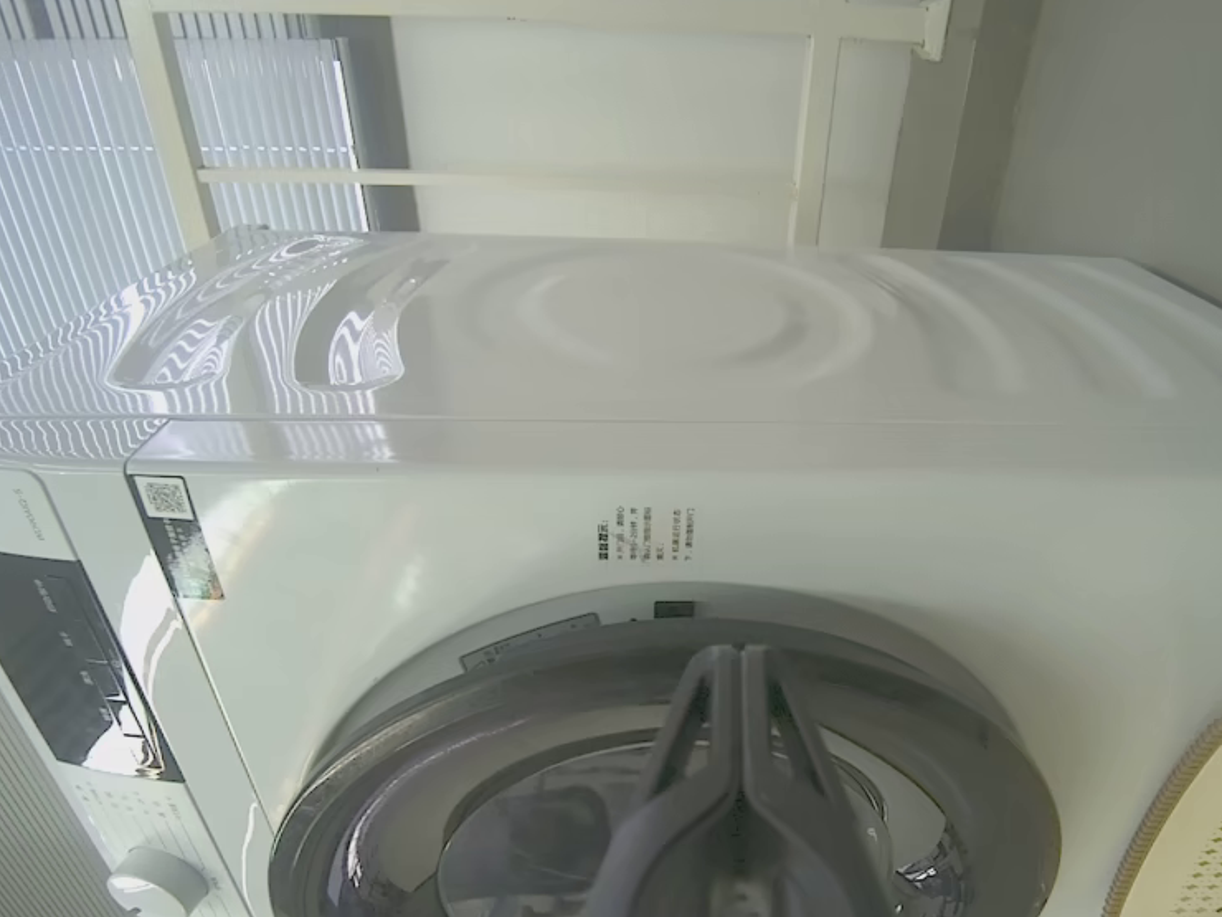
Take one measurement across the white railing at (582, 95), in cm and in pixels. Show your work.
Real span ≈ 79.7 cm
Edge pixels: (142, 95), (834, 95)
Span in the image = 834 − 142 = 692 px
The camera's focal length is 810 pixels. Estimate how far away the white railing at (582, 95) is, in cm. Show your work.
Distance from the camera = focal length × real span / span in the image = 810 × 79.7 / 692 = 93.3 cm
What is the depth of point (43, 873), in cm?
162.3
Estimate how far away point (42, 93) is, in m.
0.935
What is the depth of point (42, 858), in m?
1.598
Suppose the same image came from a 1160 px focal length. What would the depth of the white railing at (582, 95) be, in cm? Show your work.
Distance from the camera = focal length × real span / span in the image = 1160 × 79.7 / 692 = 133.6 cm
